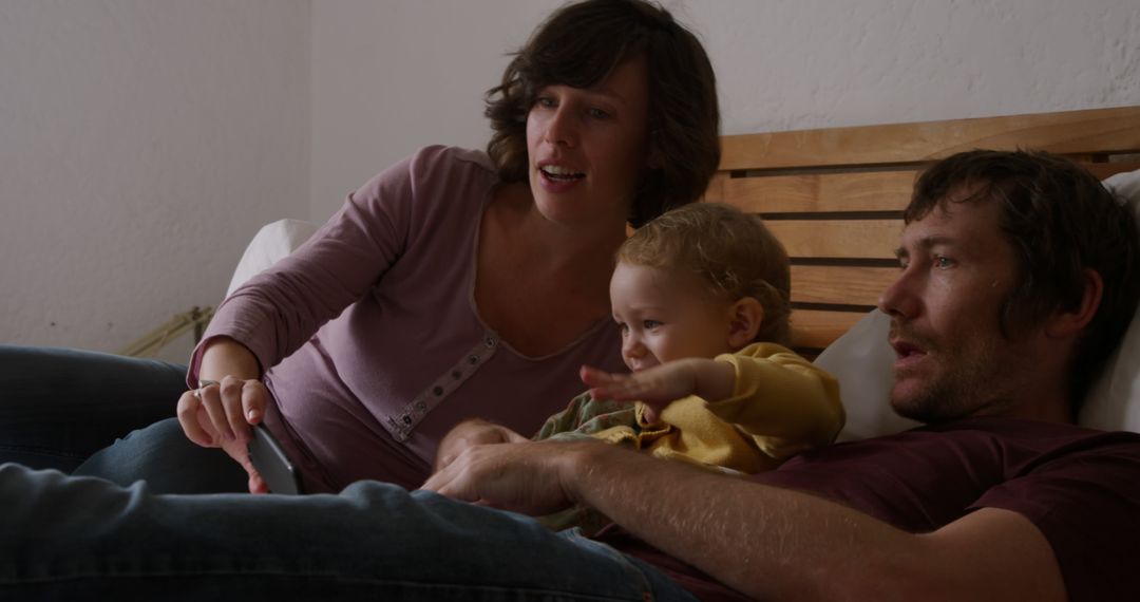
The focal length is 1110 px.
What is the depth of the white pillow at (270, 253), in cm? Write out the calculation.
Edge pixels: (226, 289), (318, 226)
Actual size ~ 24.3 cm
Size in pixels = sqrt((318 - 226)**2 + (289 - 226)**2) = 112 px
Distance from the camera = focal length * actual size / size in pixels = 1110 * 24.3 / 112 = 240.8 cm
